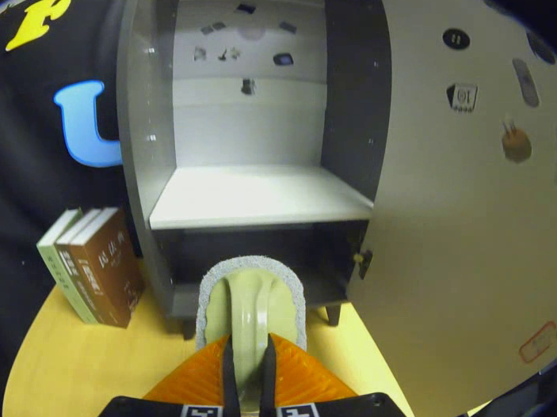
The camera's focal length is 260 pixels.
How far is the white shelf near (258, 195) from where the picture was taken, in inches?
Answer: 16.9 inches
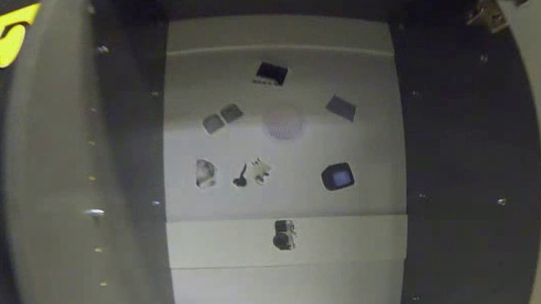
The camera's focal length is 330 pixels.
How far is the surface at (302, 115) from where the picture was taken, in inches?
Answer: 19.0 inches
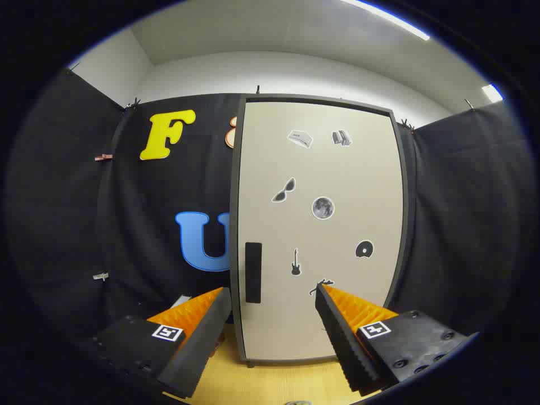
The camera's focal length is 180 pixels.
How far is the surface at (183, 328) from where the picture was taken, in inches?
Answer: 3.0 inches
